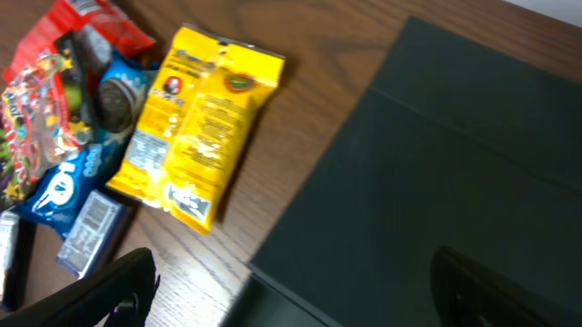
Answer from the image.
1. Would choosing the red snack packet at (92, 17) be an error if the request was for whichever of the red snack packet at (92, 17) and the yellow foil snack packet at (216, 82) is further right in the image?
yes
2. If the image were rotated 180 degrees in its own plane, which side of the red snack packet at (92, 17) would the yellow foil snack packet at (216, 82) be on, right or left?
left
